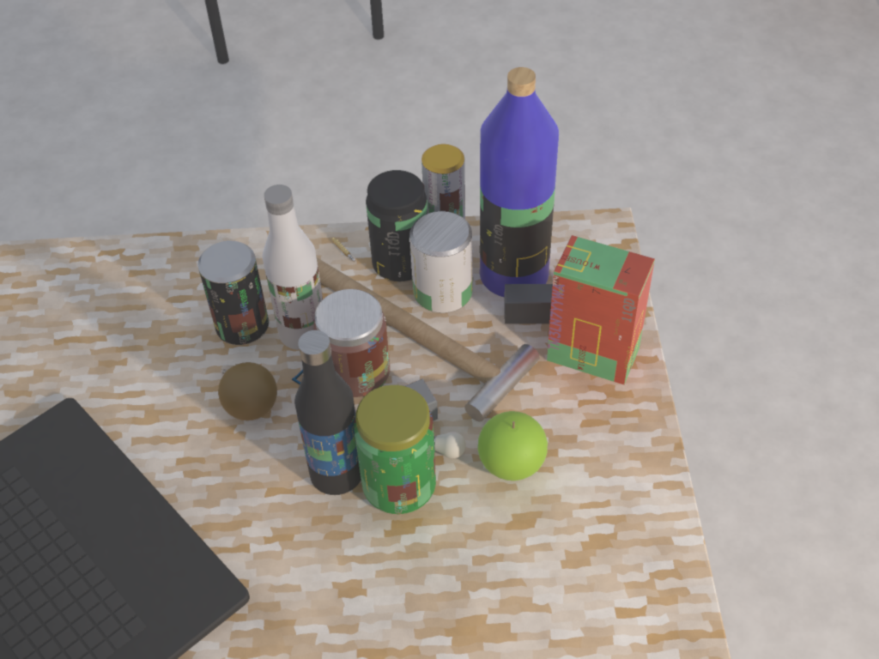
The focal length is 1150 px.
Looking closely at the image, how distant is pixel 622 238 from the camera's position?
58.90 inches

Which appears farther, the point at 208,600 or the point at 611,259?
the point at 611,259

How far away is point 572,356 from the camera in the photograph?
134.5 centimetres

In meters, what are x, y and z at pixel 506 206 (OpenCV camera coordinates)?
(0.076, -0.141, 1.314)

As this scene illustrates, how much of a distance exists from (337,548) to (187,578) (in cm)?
15.7

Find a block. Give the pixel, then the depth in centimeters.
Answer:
(527, 304), 137.8 centimeters

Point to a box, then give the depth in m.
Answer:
(598, 308), 1.263 m

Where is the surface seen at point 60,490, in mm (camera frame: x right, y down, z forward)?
(-415, 176, 1260)

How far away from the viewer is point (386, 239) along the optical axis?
139.4 centimetres

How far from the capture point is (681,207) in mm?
2416

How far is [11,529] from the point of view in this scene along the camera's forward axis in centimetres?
123.0

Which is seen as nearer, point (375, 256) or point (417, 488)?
point (417, 488)

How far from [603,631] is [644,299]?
14.30 inches

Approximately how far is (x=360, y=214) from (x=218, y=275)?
113.8 cm

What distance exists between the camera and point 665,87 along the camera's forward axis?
266.3 centimetres

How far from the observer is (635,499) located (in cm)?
124.8

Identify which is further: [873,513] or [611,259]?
[873,513]

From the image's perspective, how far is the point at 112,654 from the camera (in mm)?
1138

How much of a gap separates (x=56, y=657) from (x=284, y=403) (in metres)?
0.371
